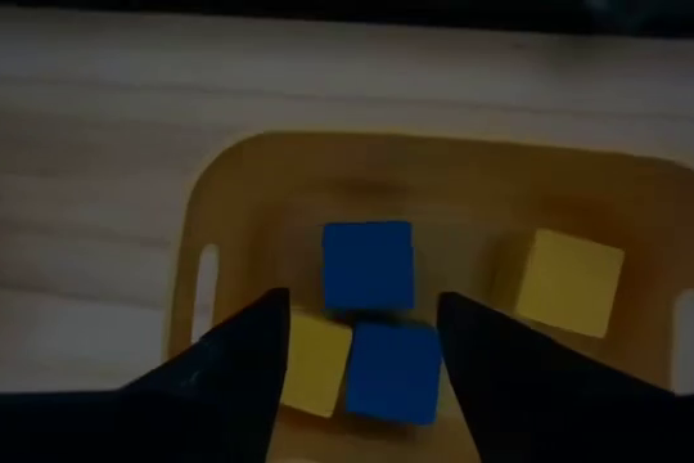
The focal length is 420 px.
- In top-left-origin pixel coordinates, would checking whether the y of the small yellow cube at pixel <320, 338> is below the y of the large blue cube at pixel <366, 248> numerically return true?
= no
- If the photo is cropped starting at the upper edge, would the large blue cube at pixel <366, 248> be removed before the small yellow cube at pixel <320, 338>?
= yes
